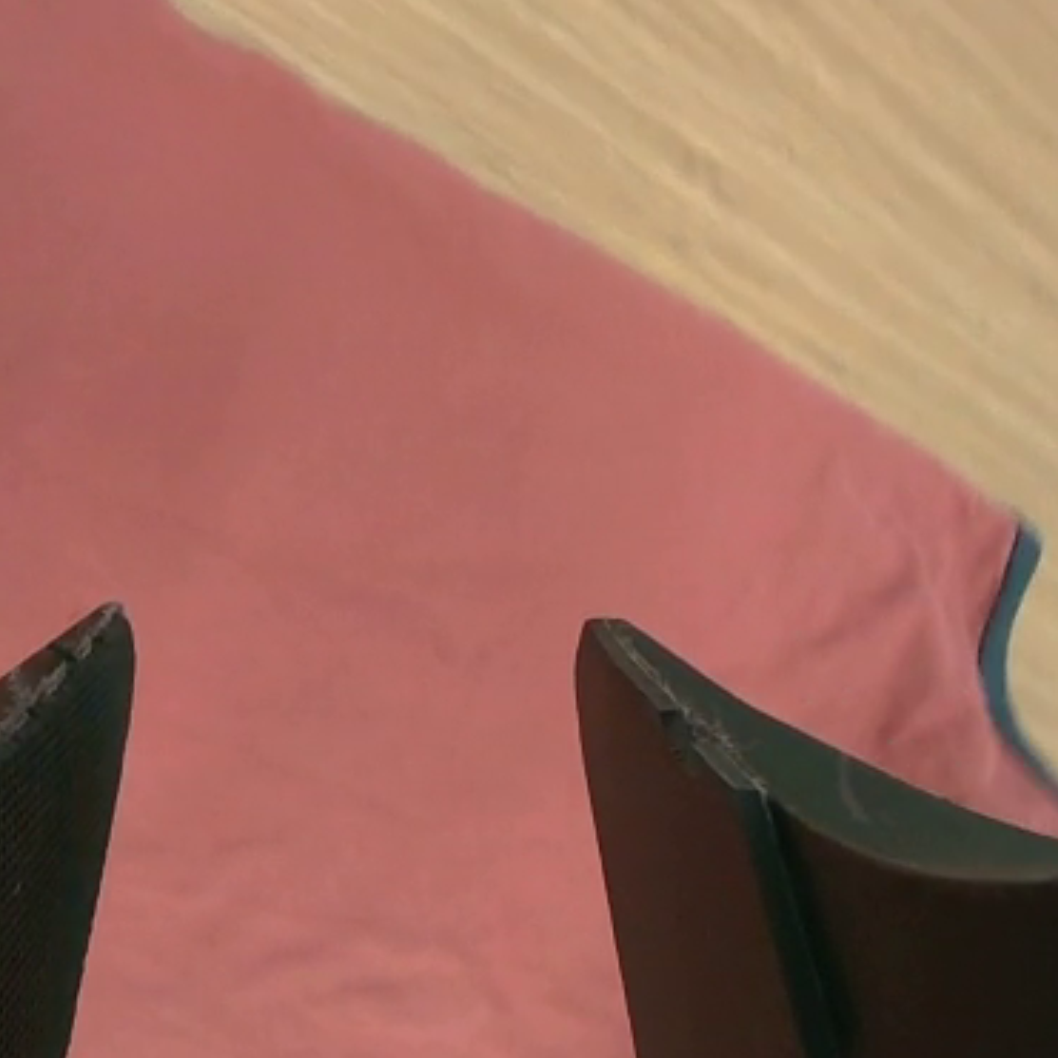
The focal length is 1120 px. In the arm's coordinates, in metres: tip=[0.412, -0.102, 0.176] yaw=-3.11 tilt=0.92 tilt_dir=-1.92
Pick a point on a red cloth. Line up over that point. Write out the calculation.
Red cloth: pixel (109, 320)
Where the gripper would land: (97, 543)
Offset right in the image ≈ 0.003 m
Offset up in the image ≈ 0.057 m
Image right, in the arm's axes = (cos(yaw), sin(yaw)) = (cos(-3.11), sin(-3.11)) = (-1.000, -0.032)
Image up, in the arm's axes = (-sin(yaw), cos(yaw)) = (0.032, -1.000)
Move = offset right · image right + offset up · image up = 0.003 · (-1.000, -0.032) + 0.057 · (0.032, -1.000) = (-0.001, -0.057) m
Goal = tip + move = (0.412, -0.102) + (-0.001, -0.057) = (0.411, -0.159) m
Length of the move = √((-0.001)² + (-0.057)²) = 0.057 m
Lined up before the move (within 0.02 m)? 0.057 ≥ 0.02, so no
